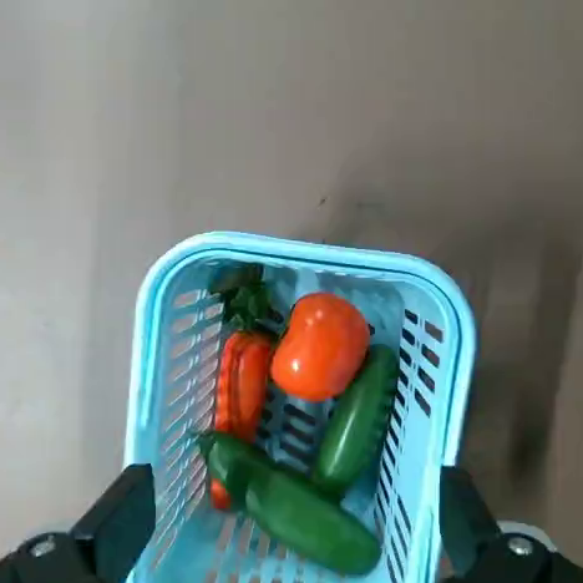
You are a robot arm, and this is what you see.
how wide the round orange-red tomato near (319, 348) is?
Best guess: 65 millimeters.
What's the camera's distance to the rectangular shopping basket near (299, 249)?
It's roughly 275 millimeters from the lens.
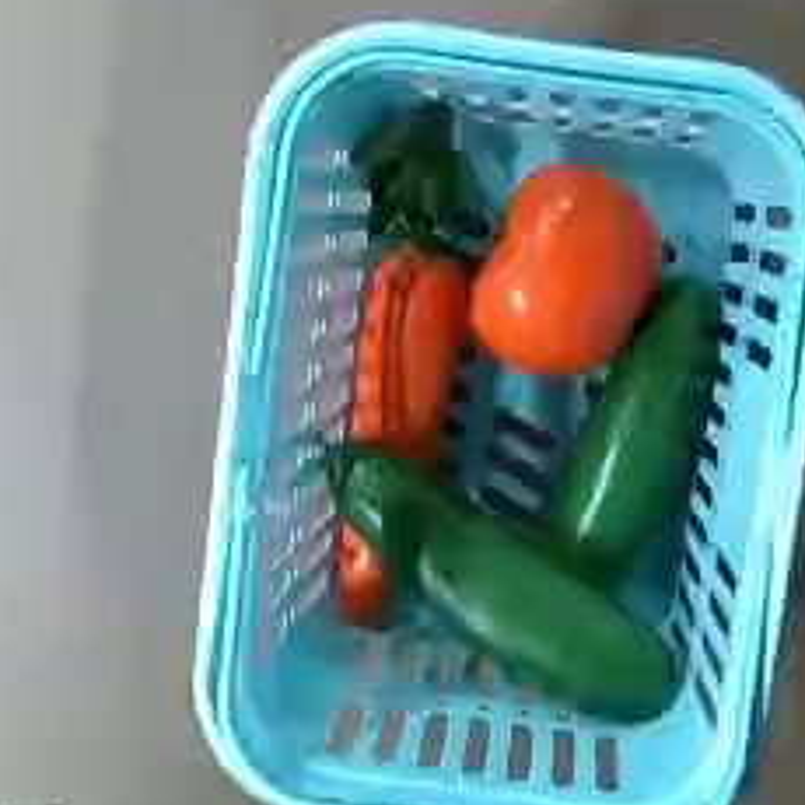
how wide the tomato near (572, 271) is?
Best guess: 65 millimeters.
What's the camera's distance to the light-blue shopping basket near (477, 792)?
It's roughly 477 millimeters from the lens.
